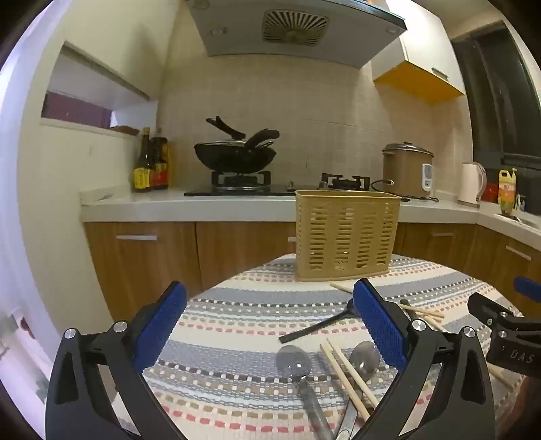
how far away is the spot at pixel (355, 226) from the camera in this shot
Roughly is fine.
Approx. 32 cm
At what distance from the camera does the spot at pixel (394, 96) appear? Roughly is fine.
Approx. 97 cm
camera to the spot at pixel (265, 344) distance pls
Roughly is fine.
Approx. 22 cm
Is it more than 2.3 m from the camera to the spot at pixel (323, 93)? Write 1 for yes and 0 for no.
0
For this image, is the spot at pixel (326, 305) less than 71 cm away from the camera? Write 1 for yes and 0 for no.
1
